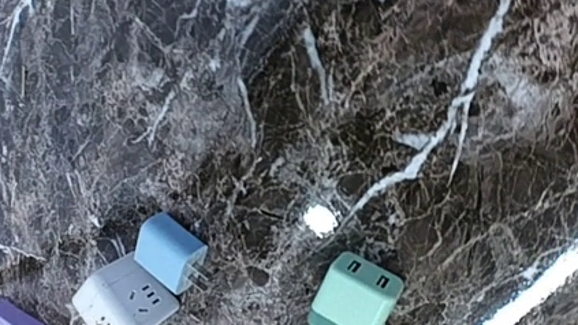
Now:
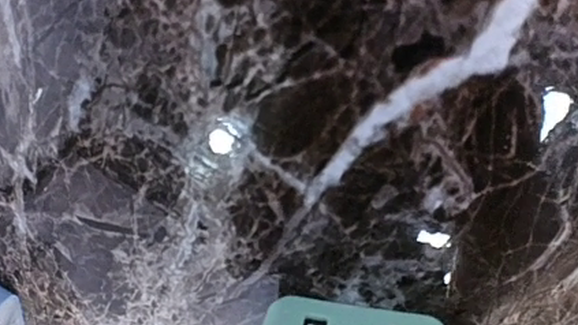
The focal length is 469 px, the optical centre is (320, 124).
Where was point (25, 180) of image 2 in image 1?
[240, 191]
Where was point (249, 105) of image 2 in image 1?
[336, 178]
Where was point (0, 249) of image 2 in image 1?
[210, 221]
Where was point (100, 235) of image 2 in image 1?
[268, 219]
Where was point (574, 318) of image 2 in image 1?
[449, 285]
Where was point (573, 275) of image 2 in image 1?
[445, 262]
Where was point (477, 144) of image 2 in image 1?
[406, 201]
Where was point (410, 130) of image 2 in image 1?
[385, 193]
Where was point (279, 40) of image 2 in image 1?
[348, 159]
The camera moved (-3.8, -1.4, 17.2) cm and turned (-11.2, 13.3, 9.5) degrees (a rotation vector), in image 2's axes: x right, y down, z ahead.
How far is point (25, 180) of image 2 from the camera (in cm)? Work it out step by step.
In image 1: (240, 191)
Lens distortion: too large to triangulate
Depth ≈ 10.4 cm
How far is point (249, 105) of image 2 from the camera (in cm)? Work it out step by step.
In image 1: (336, 178)
Lens distortion: small
With the camera's turn undone = (336, 178) rotated by (11.2, -13.3, -9.5) degrees = (227, 92)
Disparity in x = 227 - 249 = -22 px
Pixels from centre = 227 - 320 = -93 px
Depth = (focal length * move right - pixels from centre * move ahead) / disparity = (469 * (-3.8) - (-93) * 17.2) / (-22) = (-1782.2 - (-1599.6)) / (-22) = -182.6 / (-22) = 8.3 cm
